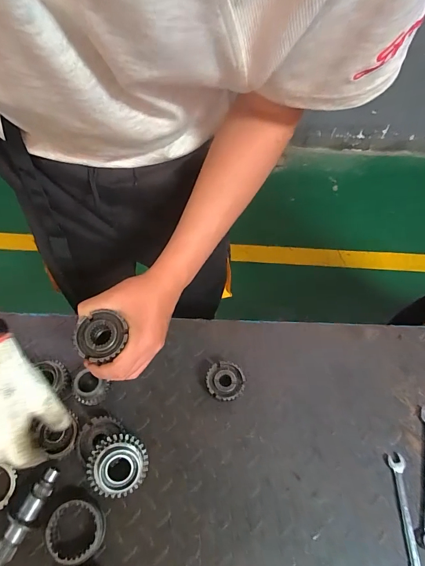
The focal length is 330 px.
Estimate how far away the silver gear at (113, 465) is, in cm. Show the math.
Edges: (117, 433), (117, 498)
True size ≈ 8.5 cm
Size in the image = 498 - 433 = 65 px
Depth = focal length * true size / size in the image = 330 * 8.5 / 65 = 43.2 cm
